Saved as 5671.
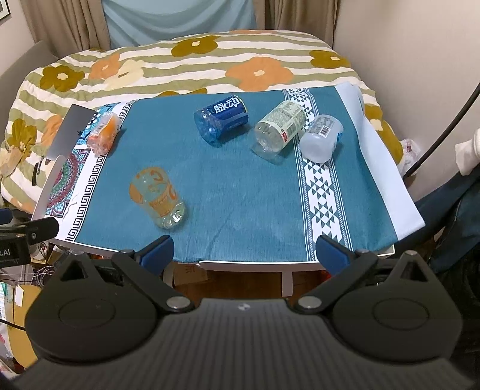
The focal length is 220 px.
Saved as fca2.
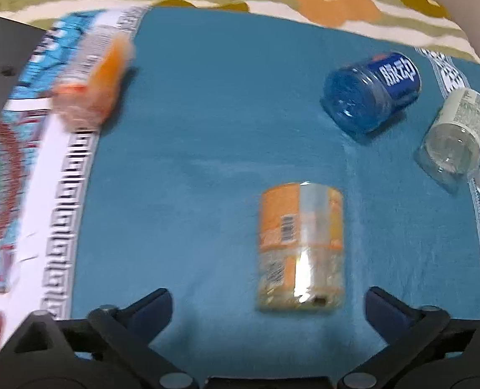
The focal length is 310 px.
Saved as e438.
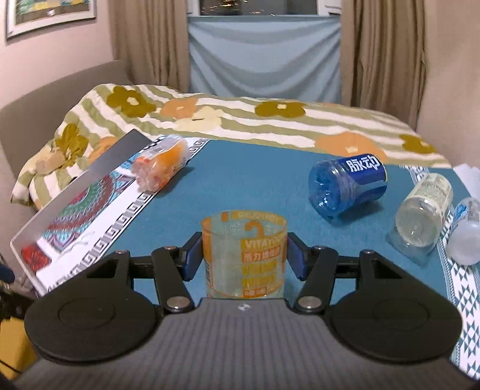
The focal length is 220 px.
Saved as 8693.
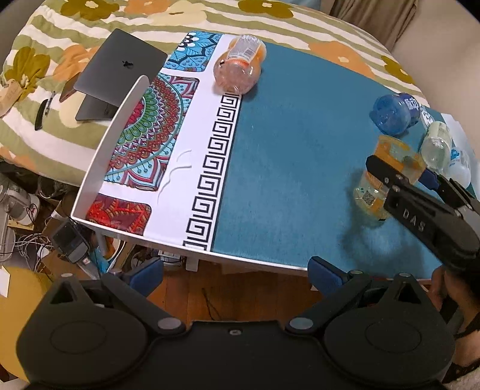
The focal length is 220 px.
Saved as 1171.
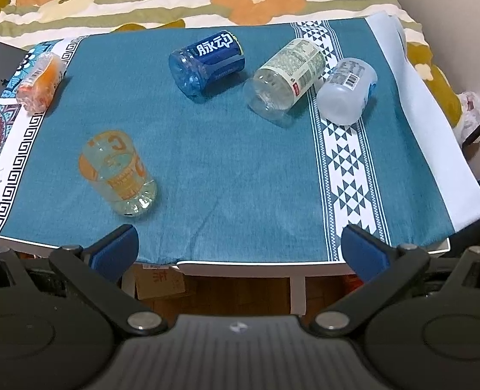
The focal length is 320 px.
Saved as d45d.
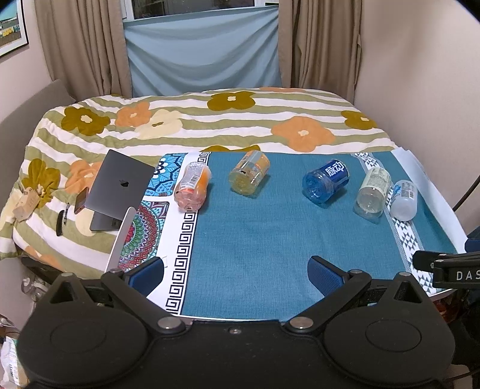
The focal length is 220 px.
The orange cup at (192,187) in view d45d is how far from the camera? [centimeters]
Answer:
About 39.2 cm
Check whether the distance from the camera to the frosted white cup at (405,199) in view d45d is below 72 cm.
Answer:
Yes
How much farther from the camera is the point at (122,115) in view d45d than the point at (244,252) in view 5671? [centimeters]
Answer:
82.8 cm
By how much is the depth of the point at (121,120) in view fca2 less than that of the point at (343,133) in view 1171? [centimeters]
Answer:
11.3 cm
